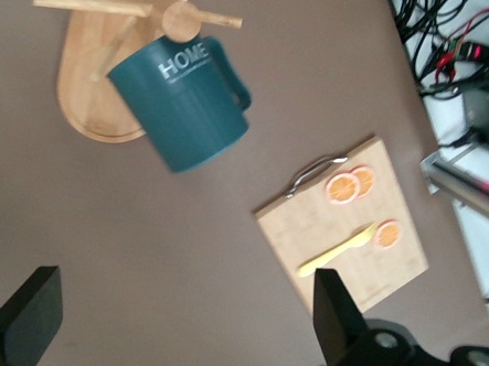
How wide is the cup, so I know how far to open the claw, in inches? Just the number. 3
